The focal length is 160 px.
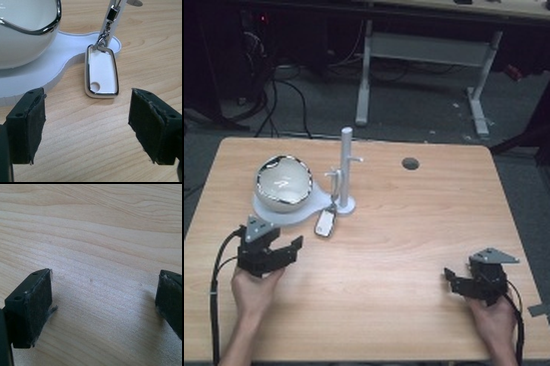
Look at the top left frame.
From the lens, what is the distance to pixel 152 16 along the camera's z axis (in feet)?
1.308

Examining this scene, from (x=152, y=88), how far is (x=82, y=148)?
134mm

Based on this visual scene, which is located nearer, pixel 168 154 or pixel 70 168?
pixel 168 154

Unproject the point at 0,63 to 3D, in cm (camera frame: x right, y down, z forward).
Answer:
(-8.7, -2.7, 14.8)

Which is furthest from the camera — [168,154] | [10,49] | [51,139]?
[51,139]

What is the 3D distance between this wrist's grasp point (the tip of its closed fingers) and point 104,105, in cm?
9.1

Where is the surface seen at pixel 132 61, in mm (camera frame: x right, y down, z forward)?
(64, -46, 269)

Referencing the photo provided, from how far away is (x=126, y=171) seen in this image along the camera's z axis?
6.21 inches

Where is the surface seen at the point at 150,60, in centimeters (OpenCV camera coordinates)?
(9.6, -5.0, 28.2)

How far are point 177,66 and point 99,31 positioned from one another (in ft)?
0.463

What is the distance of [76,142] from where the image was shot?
6.39 inches

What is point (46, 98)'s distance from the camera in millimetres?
187

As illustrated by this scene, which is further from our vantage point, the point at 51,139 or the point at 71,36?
the point at 71,36

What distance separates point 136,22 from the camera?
0.361 meters

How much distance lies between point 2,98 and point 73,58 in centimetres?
10.7

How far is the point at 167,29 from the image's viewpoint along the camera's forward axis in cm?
37.2

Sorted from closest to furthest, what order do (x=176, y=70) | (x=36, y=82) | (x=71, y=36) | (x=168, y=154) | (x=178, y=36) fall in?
1. (x=168, y=154)
2. (x=36, y=82)
3. (x=71, y=36)
4. (x=176, y=70)
5. (x=178, y=36)

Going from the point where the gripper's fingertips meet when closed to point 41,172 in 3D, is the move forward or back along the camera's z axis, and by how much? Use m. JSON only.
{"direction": "forward", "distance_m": 0.025}

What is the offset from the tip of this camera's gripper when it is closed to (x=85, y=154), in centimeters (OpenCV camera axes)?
(-0.3, 5.4, 4.5)

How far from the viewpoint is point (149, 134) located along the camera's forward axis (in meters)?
0.085

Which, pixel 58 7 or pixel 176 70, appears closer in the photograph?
pixel 58 7

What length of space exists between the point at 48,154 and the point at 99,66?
11.8cm

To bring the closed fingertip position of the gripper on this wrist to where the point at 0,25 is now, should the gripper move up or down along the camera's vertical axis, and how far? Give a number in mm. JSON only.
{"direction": "up", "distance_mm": 57}

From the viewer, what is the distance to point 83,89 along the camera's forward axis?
208mm

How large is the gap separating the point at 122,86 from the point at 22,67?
13.2cm

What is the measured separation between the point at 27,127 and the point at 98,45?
0.167 m

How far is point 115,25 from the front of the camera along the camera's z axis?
0.214m
